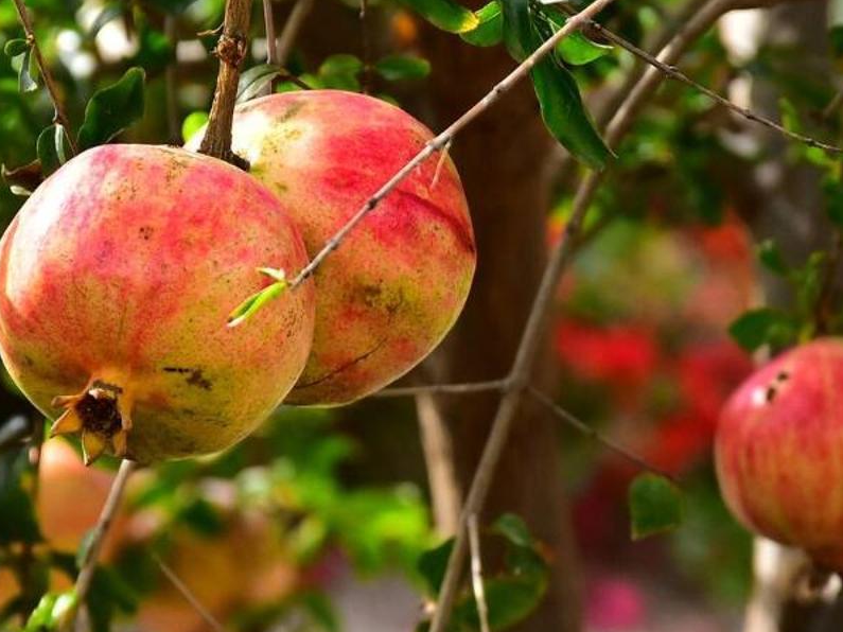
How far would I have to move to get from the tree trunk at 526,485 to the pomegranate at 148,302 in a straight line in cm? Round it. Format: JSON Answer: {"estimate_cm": 68}
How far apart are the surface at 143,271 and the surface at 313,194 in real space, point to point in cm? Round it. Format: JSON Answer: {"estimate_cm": 8}
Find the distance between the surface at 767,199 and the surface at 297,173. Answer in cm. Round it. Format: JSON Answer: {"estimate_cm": 80}
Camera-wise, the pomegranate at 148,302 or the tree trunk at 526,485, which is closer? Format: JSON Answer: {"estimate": "pomegranate"}
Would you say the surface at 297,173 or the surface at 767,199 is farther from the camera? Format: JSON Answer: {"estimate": "surface at 767,199"}
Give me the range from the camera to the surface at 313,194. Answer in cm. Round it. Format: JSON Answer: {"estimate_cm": 90}
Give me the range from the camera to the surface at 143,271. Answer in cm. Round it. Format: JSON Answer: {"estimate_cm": 83}
